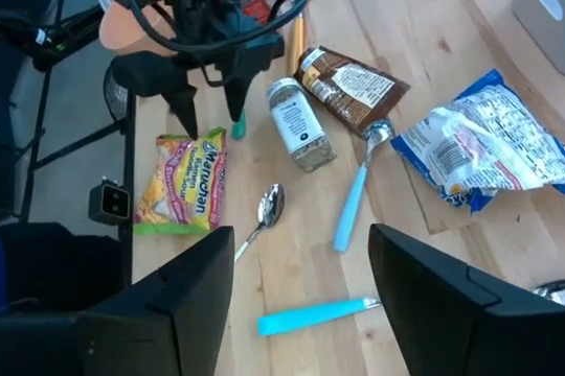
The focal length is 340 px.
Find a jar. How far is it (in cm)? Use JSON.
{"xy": [300, 130], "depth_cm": 36.5}
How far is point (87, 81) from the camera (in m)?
2.32
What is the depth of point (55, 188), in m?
2.03
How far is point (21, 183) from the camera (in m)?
2.19
